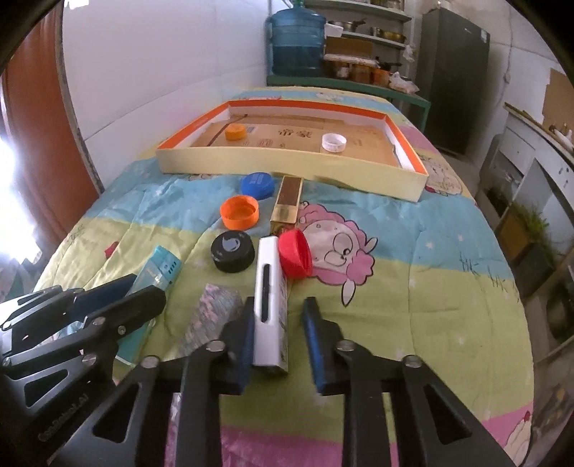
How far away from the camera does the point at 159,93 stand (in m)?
0.28

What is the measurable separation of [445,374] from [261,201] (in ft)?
0.64

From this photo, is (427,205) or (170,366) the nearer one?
(170,366)

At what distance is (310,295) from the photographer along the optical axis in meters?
0.13

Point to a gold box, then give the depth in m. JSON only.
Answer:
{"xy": [287, 203], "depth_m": 0.165}

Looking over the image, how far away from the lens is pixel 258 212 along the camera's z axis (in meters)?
0.17

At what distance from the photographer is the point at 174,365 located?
0.223 feet

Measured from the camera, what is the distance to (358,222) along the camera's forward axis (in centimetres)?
17.3

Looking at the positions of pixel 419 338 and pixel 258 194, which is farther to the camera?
pixel 258 194

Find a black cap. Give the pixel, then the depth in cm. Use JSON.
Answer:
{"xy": [232, 250], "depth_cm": 14.2}

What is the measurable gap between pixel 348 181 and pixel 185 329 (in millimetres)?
185

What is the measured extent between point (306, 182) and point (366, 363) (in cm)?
17.2

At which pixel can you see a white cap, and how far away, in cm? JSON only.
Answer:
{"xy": [334, 142], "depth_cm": 25.9}

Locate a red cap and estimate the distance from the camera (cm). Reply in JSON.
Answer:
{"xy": [296, 253], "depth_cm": 12.4}

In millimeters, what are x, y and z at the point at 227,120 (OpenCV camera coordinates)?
(-99, -224, 344)

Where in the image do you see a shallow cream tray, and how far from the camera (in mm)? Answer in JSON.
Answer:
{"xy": [287, 163], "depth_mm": 200}

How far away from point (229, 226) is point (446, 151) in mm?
2382

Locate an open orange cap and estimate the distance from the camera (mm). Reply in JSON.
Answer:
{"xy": [239, 212], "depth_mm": 179}

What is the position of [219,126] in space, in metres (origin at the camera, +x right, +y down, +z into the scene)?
(-0.101, -0.190, 0.306)

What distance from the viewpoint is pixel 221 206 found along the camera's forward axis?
172 mm

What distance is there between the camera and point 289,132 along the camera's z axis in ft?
0.93

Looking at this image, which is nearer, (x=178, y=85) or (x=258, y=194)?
(x=258, y=194)

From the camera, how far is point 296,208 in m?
0.16
